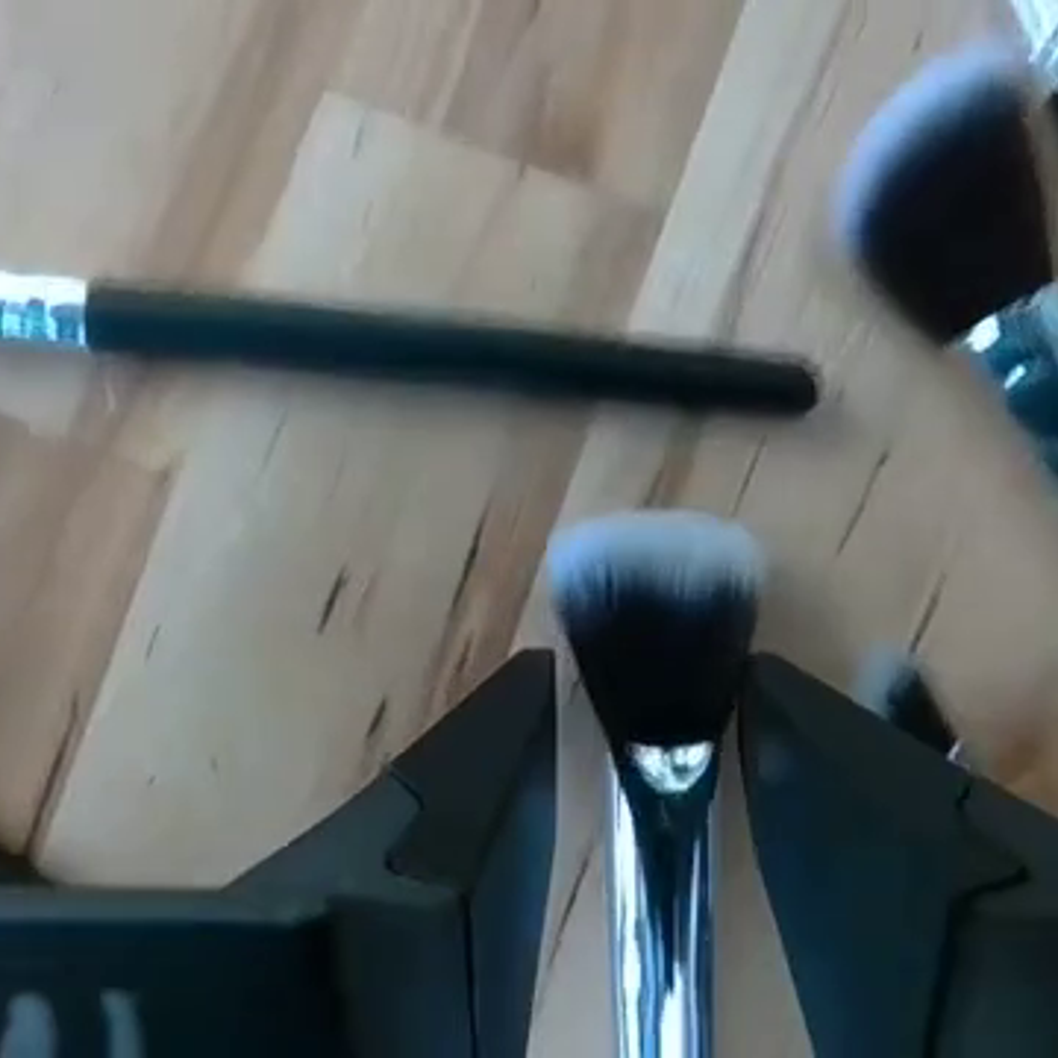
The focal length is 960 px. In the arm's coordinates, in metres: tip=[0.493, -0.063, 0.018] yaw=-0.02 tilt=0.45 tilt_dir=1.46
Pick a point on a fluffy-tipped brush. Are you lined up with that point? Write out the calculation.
Fluffy-tipped brush: at (656, 636)
Where the gripper would land: (665, 706)
Gap right in the image ≈ -0.003 m
Gap up in the image ≈ 0.008 m
Image right, in the arm's axes = (cos(yaw), sin(yaw)) = (cos(-0.02), sin(-0.02)) = (1.000, -0.020)
Image up, in the arm's axes = (-sin(yaw), cos(yaw)) = (0.020, 1.000)
Move = gap right × image right + gap up × image up = -0.003 × (1.000, -0.020) + 0.008 × (0.020, 1.000) = (-0.003, 0.008) m
Goal = tip + move = (0.493, -0.063) + (-0.003, 0.008) = (0.490, -0.055) m
Distance to move = √((-0.003)² + 0.008²) = 0.009 m
Lined up (within 0.02 m)? 0.009 < 0.02, so yes
